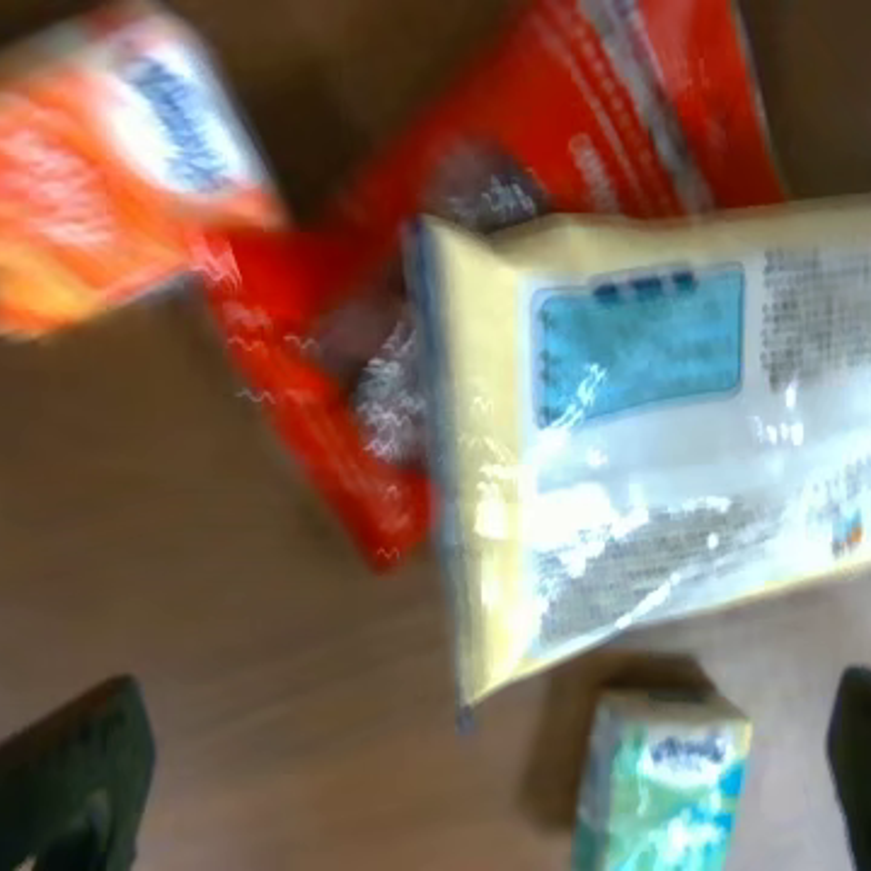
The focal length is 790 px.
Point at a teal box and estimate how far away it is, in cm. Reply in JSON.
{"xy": [668, 758], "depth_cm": 27.4}
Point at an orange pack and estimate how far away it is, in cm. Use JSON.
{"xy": [54, 160], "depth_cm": 18.5}
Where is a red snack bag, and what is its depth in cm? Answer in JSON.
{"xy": [598, 119], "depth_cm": 20.2}
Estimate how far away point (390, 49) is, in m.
0.219
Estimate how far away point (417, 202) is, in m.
0.201
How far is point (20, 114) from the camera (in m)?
0.181
